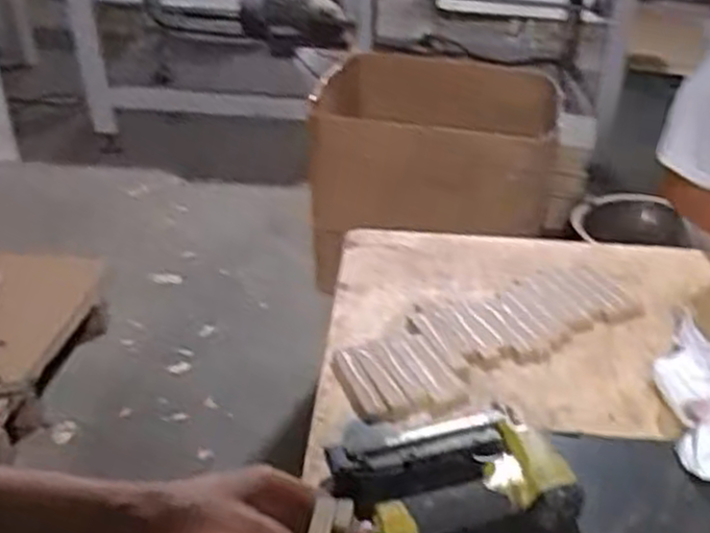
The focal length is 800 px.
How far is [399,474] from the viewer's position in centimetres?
68.1

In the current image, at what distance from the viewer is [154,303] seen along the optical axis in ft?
8.024

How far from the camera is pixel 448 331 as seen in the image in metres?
0.886

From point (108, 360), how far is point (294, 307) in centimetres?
52.3

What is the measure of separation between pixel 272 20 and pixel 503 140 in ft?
4.816

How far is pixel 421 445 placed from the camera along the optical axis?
27.59 inches

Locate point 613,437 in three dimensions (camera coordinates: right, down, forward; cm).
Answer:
(25.3, 16.6, 74.5)

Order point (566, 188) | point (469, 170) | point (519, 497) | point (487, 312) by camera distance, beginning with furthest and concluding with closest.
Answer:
point (566, 188), point (469, 170), point (487, 312), point (519, 497)

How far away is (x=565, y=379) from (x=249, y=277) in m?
1.772

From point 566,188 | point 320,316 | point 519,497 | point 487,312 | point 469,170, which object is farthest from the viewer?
point 320,316

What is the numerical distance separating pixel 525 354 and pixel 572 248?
0.278 metres

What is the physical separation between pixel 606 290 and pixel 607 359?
131mm

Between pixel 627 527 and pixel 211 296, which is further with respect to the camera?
pixel 211 296

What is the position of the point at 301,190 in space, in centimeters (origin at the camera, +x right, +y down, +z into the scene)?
(-15.7, -23.4, 280.7)

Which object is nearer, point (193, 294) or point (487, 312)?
point (487, 312)

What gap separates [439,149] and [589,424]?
0.899m

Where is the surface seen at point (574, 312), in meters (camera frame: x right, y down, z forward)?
(0.258, 0.053, 0.921)

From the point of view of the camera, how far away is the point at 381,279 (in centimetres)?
100.3

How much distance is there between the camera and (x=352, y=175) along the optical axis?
164.5 cm

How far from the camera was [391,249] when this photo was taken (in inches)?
41.89

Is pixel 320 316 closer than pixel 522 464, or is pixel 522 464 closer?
pixel 522 464

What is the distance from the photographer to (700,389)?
747 mm

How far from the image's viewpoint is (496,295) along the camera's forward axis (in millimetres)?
964
